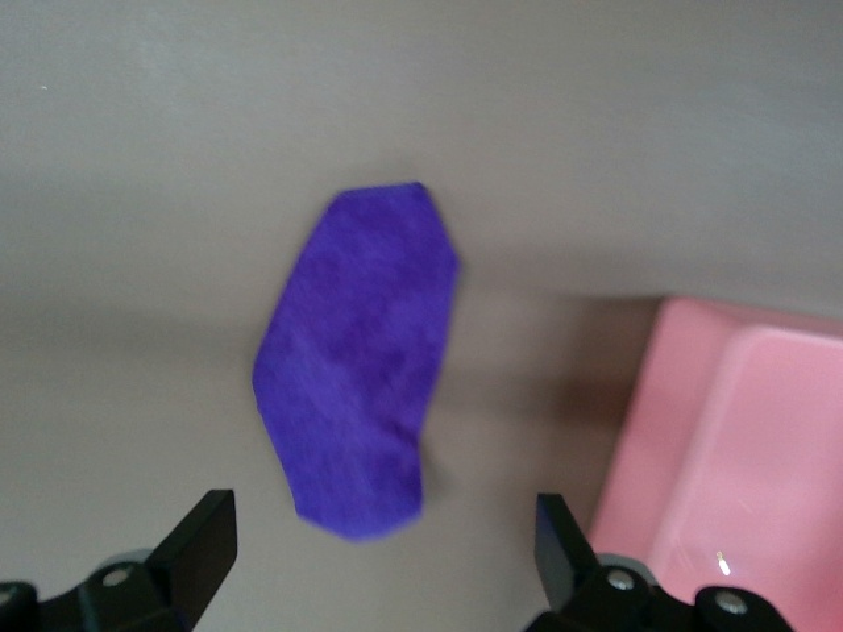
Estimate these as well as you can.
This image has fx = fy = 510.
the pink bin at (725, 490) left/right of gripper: Right
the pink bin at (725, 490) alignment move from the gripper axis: Right: 24.4 centimetres and down: 9.9 centimetres
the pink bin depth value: 38.9 centimetres
